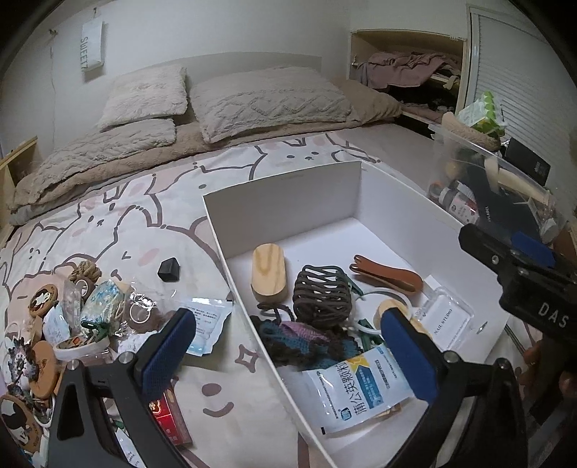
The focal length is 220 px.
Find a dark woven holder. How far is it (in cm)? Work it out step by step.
Location: (321, 295)
Edge pixels: (292, 296), (352, 298)
Size in pixels = √((352 - 292)² + (298 - 296)²) = 60 px
True size ≈ 6.1 cm
Distance from the camera = focal length · true size / size in pixels = 220 · 6.1 / 60 = 22.4 cm
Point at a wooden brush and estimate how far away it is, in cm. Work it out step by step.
Location: (269, 269)
Edge pixels: (251, 275), (286, 272)
Size in pixels = √((286 - 251)² + (275 - 272)²) = 35 px
True size ≈ 4.5 cm
Distance from the camera = focal length · true size / size in pixels = 220 · 4.5 / 35 = 28.3 cm
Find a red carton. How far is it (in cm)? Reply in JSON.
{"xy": [170, 417], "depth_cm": 14.3}
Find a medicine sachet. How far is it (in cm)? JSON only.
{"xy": [361, 388], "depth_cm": 16.1}
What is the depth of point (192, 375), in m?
0.193
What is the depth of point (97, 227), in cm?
39.0
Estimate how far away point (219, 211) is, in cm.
27.4
